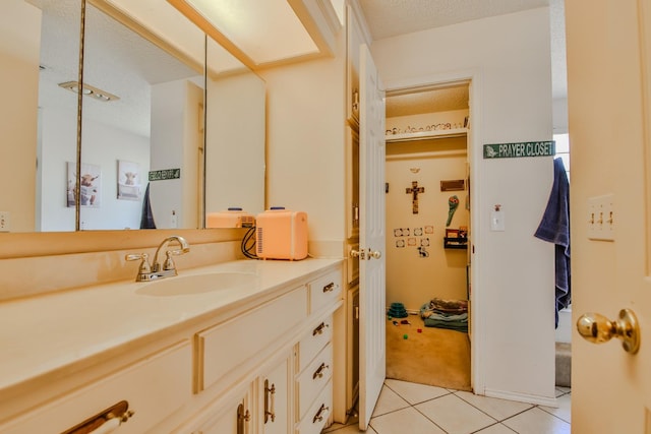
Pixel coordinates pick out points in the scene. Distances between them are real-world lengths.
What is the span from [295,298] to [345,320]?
0.66 meters

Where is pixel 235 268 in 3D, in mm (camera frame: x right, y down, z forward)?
(-413, 238, 1318)

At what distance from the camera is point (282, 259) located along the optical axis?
1.55 m

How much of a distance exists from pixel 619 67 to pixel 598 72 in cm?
23

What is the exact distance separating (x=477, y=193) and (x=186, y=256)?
1821 mm

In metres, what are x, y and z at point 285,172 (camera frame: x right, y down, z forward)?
(-0.25, -0.28, 1.79)

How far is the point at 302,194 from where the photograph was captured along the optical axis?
5.70 feet

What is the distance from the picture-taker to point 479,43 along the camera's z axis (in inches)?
78.8

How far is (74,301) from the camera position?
0.73 m

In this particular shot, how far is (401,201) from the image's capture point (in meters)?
3.77

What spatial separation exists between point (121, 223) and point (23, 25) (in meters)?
0.64

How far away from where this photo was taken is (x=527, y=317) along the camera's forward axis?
1849 mm

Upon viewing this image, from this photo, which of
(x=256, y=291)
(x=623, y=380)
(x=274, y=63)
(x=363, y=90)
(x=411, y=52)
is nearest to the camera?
(x=623, y=380)

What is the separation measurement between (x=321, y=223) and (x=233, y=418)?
3.46 ft

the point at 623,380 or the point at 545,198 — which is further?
the point at 545,198

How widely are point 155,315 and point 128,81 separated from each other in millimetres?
982

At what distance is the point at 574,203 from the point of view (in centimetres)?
87

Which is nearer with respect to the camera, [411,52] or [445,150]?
[411,52]

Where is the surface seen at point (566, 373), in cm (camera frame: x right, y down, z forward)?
(163, 106, 195)

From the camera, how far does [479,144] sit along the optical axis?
6.43ft

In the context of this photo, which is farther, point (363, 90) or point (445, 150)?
point (445, 150)

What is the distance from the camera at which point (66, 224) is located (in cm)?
92

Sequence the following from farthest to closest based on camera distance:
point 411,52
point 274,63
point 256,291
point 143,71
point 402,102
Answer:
point 402,102
point 411,52
point 274,63
point 143,71
point 256,291
